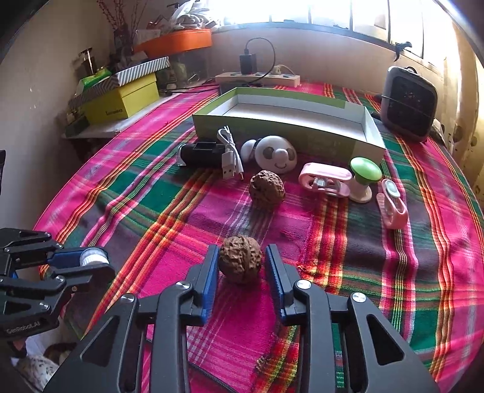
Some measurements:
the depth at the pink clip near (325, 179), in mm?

roughly 155 millimeters

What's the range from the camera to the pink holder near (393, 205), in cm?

roughly 11.9 centimeters

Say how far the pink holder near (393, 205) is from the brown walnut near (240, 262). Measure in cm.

roughly 13.5 centimeters

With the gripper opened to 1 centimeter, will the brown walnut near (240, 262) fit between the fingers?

no

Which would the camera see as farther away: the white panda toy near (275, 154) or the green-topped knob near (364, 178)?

the white panda toy

